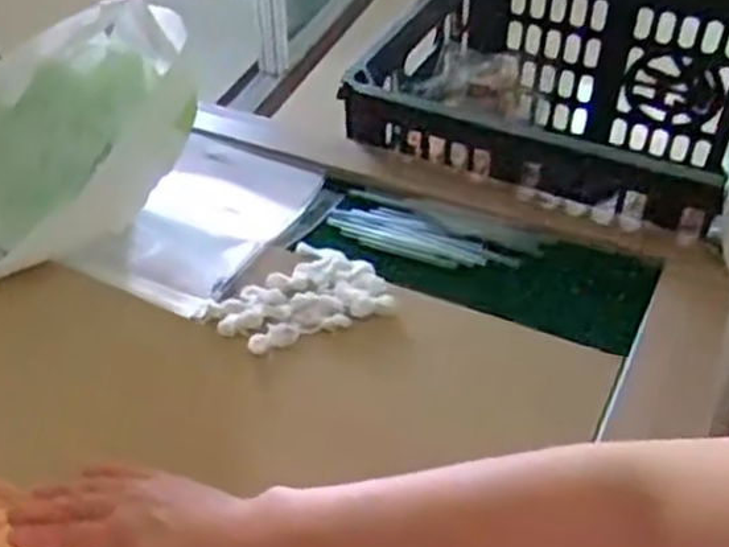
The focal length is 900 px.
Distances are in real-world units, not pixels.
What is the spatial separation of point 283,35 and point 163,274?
5.675 feet

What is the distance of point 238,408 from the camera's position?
0.63m

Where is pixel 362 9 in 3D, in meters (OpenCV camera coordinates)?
(-0.013, -0.683, 2.380)

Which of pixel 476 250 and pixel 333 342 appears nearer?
pixel 333 342

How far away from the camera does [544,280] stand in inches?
28.06

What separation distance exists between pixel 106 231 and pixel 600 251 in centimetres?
38.6

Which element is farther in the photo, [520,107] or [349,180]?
[520,107]

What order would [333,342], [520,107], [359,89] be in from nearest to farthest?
[333,342] → [359,89] → [520,107]

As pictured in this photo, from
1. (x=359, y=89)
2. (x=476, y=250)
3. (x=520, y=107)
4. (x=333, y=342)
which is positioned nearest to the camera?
(x=333, y=342)

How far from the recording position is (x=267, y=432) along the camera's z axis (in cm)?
63.0

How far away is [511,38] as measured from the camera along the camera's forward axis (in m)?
1.03

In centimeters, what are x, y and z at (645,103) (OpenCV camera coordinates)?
(28.9, -17.9, 102.1)

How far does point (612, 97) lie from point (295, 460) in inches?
23.63

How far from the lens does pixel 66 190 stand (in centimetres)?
79.1

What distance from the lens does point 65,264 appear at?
2.248 ft

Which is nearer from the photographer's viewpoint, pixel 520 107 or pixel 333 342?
pixel 333 342

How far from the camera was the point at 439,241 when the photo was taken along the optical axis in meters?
0.74

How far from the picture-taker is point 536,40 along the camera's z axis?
3.352 ft

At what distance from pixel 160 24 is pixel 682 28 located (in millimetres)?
525

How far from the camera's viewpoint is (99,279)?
677 mm

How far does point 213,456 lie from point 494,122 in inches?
22.55

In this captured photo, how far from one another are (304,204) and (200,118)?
0.15m

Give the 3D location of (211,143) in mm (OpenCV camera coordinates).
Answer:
(-141, -120, 820)
